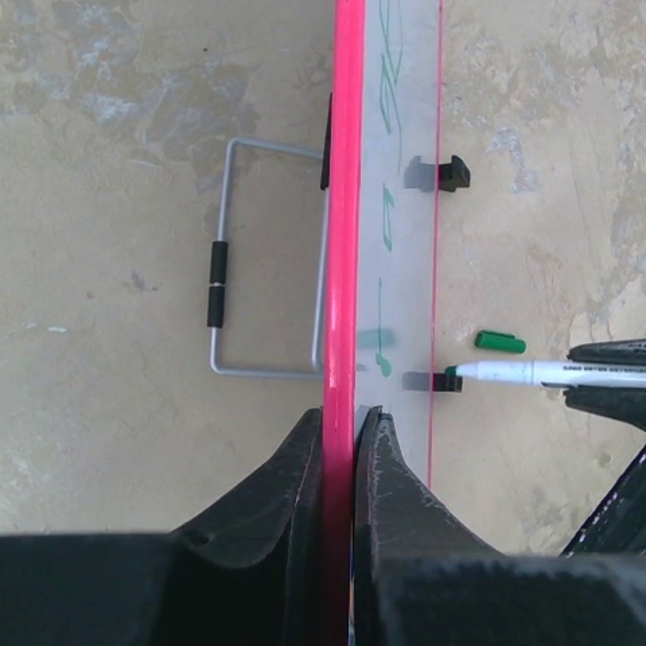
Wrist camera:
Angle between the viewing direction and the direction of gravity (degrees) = 17
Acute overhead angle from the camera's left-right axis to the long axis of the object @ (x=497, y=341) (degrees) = 7
